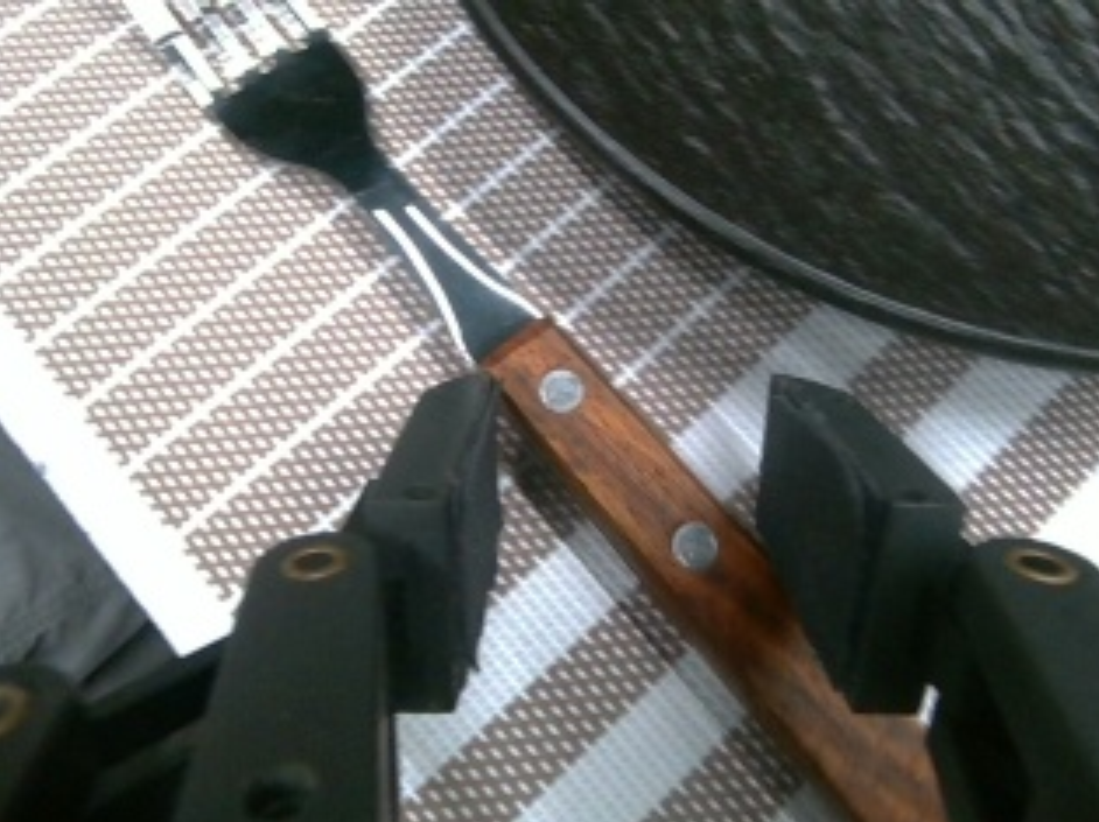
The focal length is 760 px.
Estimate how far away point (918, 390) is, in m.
0.117
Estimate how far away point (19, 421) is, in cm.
11.3
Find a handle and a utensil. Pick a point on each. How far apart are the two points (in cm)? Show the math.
Handle: at (691, 550), depth ~ 8.9 cm
Utensil: at (267, 78), depth ~ 12.6 cm
Offset in the image plane ~ 9.7 cm
Depth offset = 12.6 - 8.9 = 3.7 cm
Straight-line distance = sqrt(offset in the image plane**2 + depth offset**2) = sqrt(9.7**2 + 3.7**2) = 10.4 cm
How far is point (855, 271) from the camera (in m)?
0.096
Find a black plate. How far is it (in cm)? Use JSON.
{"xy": [1009, 169], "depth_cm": 11.0}
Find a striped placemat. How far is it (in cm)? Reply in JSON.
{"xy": [190, 334], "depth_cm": 11.6}
